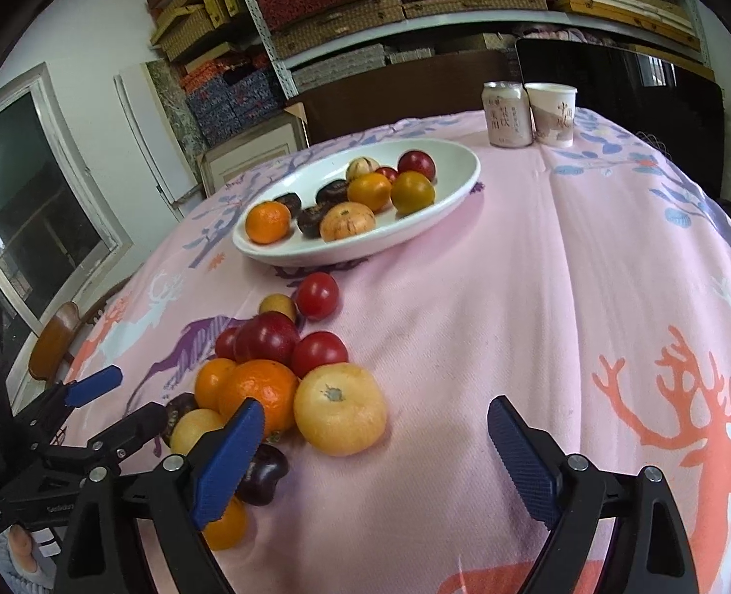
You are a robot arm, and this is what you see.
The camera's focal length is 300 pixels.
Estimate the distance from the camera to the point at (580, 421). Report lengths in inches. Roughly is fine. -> 4 in.
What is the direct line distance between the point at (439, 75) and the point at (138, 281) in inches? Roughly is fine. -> 44 in.
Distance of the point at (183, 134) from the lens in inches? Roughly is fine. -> 48 in.
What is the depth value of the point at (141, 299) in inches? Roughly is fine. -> 13 in.
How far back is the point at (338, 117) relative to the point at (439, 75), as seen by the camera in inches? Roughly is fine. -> 8 in.
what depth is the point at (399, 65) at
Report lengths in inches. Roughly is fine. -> 35 in.
